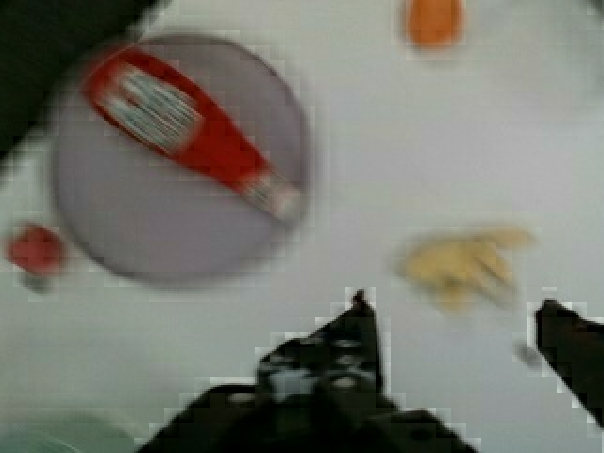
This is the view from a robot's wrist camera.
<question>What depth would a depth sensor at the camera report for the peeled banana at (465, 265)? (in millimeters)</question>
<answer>584</answer>
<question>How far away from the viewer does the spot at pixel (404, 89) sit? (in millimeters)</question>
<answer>589</answer>
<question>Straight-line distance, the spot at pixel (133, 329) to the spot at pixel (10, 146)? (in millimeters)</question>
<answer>973</answer>
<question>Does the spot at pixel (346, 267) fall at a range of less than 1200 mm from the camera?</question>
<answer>Yes.</answer>
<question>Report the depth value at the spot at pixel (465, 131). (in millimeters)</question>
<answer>585</answer>
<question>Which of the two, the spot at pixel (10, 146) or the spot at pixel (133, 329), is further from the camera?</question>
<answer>spot at pixel (10, 146)</answer>
